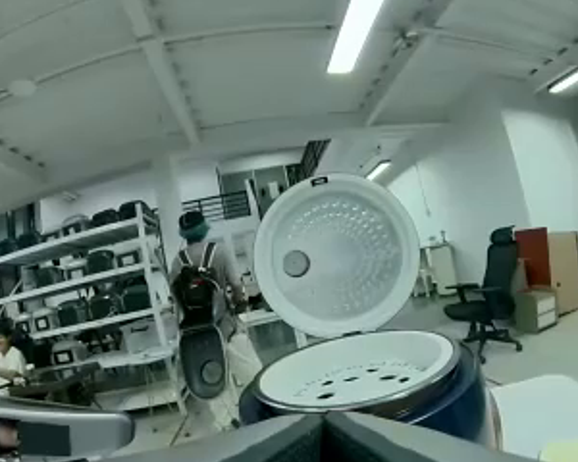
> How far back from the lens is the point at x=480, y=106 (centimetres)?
around 294.1cm
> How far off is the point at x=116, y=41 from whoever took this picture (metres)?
around 1.789m
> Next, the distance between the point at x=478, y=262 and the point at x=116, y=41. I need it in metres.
around 4.268m
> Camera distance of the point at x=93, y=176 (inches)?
around 124.7in
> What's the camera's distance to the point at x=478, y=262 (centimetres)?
around 321.3cm
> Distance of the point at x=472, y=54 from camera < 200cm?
no
